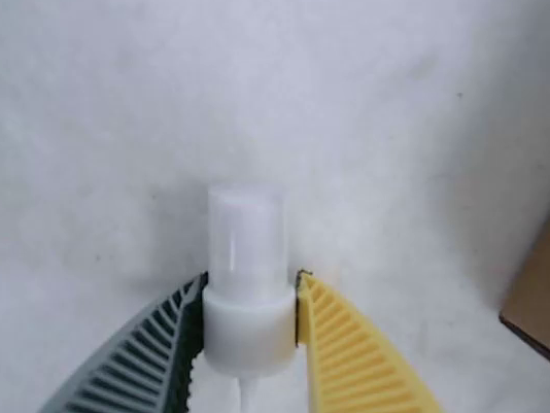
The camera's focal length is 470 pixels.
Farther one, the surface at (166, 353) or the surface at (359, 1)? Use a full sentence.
Between the surface at (166, 353) and the surface at (359, 1), the more distant from the lens is the surface at (359, 1).
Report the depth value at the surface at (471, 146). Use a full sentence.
Seen from the camera, the surface at (471, 146) lies at a depth of 12.9 cm.
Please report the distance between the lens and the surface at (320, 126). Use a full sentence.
The camera sees the surface at (320, 126) at a depth of 12.3 cm.
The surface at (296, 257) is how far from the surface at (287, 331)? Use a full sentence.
The actual distance between the surface at (287, 331) and the surface at (296, 257) is close to 2.5 cm.
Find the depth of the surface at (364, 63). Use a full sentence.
As far as I can tell, the surface at (364, 63) is 12.0 cm from the camera.
